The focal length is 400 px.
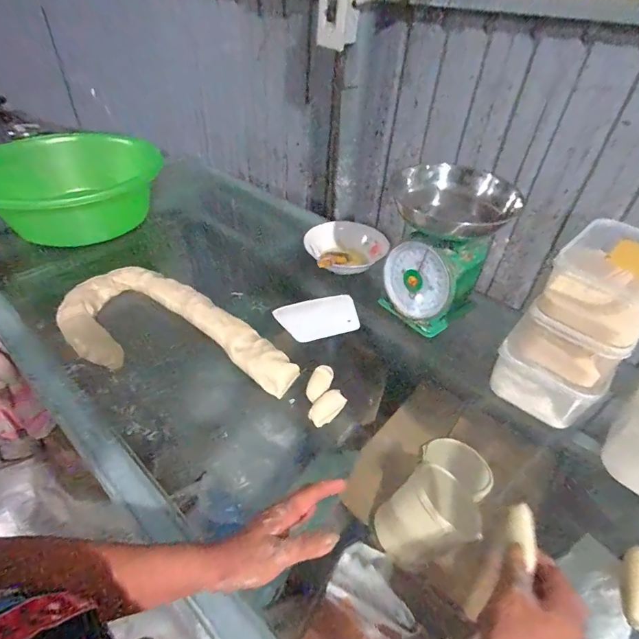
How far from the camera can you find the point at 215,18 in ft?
3.627

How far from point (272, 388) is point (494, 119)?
0.767 metres

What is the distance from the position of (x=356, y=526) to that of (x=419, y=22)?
1109 millimetres

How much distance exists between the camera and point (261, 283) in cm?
120.1

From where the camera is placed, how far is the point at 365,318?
112.6cm

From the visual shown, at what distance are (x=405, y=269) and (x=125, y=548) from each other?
0.551 metres

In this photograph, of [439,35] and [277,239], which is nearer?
[439,35]

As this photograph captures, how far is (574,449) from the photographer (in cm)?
101.5

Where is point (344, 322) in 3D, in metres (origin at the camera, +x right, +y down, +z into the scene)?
(0.044, 0.006, 0.706)

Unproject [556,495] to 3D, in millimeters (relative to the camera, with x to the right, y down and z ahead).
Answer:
(594, 442, 993)

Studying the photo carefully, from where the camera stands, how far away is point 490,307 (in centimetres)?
107.0

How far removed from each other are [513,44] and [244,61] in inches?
30.79

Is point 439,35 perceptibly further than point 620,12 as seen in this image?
Yes

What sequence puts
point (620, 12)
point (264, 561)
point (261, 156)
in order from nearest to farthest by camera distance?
point (264, 561) → point (620, 12) → point (261, 156)

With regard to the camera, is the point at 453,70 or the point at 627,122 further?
the point at 453,70

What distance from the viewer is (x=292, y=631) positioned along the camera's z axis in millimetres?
800

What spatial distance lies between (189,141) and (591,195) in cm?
121.7

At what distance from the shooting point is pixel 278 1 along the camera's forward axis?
101.6 cm

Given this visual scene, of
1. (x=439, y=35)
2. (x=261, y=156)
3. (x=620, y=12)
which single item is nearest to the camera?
(x=620, y=12)

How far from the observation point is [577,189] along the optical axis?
2.688 ft

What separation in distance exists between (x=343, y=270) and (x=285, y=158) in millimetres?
711

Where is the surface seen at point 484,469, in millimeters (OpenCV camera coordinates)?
(425, 387, 1021)

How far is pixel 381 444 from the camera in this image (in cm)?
113.3
